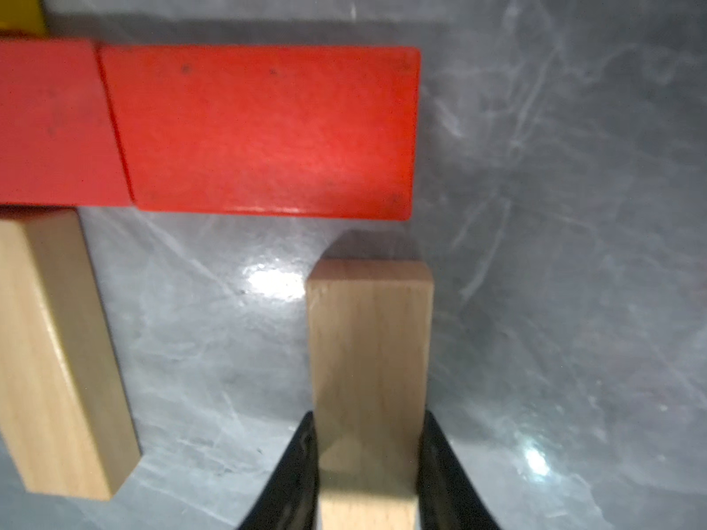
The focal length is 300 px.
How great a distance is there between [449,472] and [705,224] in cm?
8.3

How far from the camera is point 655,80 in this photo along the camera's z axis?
62 mm

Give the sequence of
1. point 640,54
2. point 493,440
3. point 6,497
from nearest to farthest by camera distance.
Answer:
point 640,54 → point 493,440 → point 6,497

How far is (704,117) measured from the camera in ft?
0.211

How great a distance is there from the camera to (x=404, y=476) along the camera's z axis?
0.269 ft

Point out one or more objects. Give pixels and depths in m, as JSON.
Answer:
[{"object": "plain wood bar", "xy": [28, 349], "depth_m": 0.081}]

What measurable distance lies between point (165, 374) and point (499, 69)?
4.90 inches

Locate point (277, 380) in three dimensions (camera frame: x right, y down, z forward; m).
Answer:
(-0.024, 0.035, 0.097)

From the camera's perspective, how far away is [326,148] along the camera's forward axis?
59mm

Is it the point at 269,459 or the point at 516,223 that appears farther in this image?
the point at 269,459

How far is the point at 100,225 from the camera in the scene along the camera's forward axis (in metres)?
0.083

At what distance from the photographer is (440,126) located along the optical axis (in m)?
0.069

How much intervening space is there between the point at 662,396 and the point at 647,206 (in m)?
0.058

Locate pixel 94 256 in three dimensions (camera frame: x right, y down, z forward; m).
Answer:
(-0.075, -0.002, 0.086)

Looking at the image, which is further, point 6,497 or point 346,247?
point 6,497

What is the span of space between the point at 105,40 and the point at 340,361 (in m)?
0.089

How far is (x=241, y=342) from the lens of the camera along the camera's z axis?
93mm

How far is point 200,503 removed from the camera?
12.0cm
